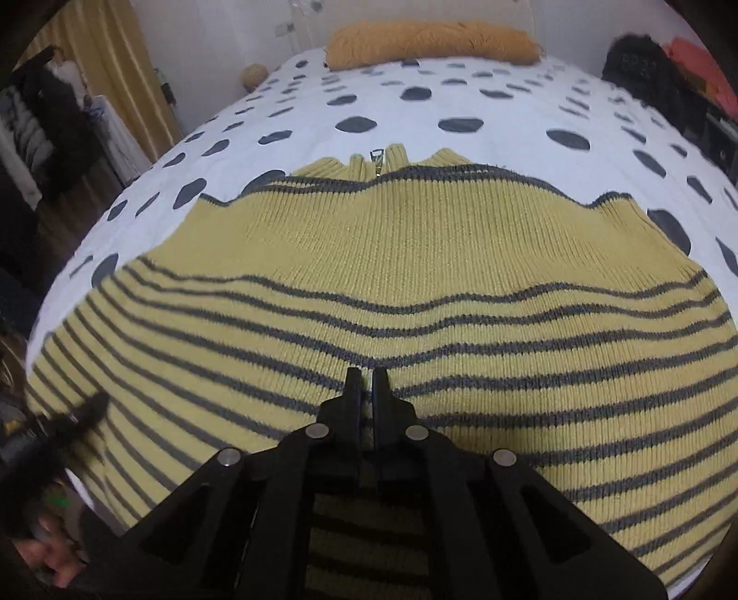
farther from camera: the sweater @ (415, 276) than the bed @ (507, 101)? no
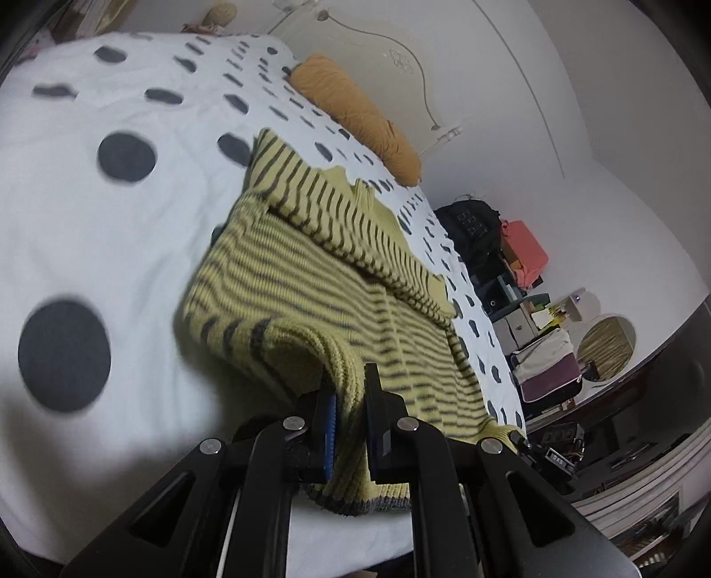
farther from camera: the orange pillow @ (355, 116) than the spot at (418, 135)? no
